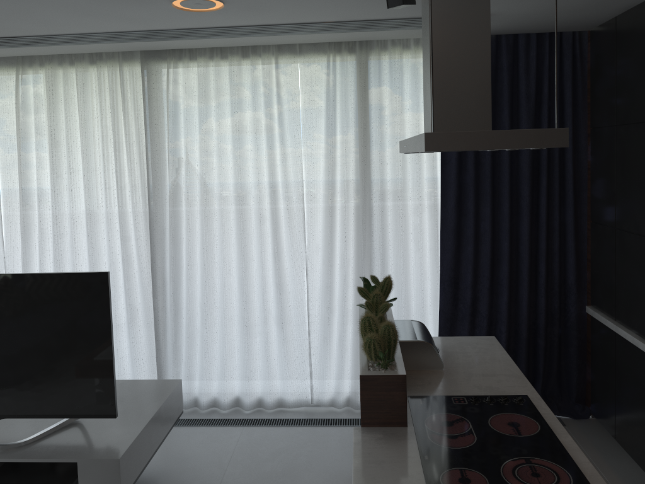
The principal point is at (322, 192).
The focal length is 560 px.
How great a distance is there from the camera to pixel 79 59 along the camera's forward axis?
390 cm

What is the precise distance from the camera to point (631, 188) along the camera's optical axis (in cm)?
308

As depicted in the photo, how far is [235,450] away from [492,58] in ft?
9.78

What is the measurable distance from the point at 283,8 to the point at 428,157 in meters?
1.50

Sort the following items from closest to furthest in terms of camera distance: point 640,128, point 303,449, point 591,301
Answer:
1. point 640,128
2. point 303,449
3. point 591,301

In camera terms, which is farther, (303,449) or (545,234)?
(545,234)

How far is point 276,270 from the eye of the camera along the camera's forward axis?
385cm

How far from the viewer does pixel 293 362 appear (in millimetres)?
3937

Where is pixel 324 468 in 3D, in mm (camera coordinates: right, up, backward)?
(13, -1594, -3212)

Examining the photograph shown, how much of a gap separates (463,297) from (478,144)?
89.5 inches

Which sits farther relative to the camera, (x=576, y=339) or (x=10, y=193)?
(x=10, y=193)

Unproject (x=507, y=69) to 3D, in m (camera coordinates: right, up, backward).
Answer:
(1.20, 0.80, -3.63)

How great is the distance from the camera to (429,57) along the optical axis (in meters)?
2.32

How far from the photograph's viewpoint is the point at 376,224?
3.85 meters

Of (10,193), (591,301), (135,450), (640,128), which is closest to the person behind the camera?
(135,450)

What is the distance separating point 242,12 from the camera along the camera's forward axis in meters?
2.87

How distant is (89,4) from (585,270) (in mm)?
3384

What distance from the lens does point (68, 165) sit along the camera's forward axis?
3.96 m

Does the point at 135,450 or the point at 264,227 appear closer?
the point at 135,450

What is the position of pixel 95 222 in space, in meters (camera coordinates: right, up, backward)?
(-1.62, -0.22, -3.98)

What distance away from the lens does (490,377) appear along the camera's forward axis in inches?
100

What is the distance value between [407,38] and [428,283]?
1669mm

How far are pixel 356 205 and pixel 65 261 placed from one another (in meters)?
2.15
